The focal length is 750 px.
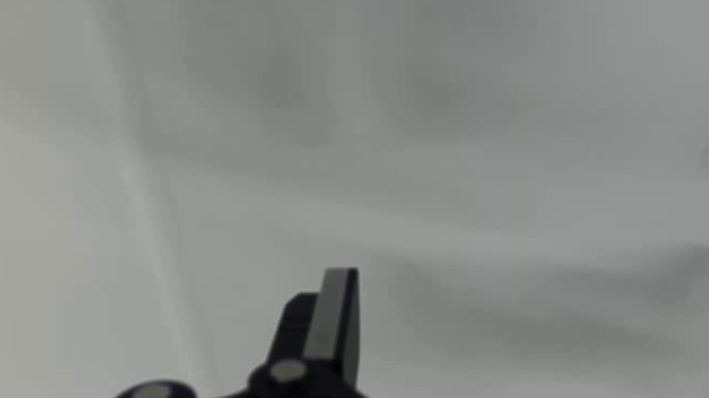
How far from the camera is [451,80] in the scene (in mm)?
164

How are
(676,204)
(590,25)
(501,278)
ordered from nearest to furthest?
(590,25)
(676,204)
(501,278)

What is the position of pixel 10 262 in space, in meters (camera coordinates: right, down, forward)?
(-0.105, 0.019, 0.238)

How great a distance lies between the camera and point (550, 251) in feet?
0.619

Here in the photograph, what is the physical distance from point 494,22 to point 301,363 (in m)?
0.081

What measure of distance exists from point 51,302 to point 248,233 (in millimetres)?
81

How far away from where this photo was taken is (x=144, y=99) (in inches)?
7.29

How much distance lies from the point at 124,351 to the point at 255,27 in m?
0.137

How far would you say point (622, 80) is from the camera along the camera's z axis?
0.155 m

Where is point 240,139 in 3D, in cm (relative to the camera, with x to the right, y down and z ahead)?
(-2.8, -1.5, 18.6)

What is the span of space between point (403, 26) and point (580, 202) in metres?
0.061

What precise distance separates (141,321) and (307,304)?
0.116 meters

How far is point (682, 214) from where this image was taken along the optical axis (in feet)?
0.564

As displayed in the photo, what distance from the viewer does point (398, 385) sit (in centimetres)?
24.0

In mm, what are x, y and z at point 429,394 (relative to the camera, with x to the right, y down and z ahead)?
(24, 63, 239)

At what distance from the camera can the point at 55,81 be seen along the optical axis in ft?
0.616

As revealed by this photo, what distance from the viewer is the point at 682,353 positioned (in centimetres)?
19.9

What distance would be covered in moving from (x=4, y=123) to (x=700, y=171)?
0.173 meters

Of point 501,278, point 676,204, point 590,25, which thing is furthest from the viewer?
point 501,278

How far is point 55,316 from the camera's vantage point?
252 mm

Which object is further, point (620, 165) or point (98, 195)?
point (98, 195)

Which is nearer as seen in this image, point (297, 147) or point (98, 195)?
point (297, 147)
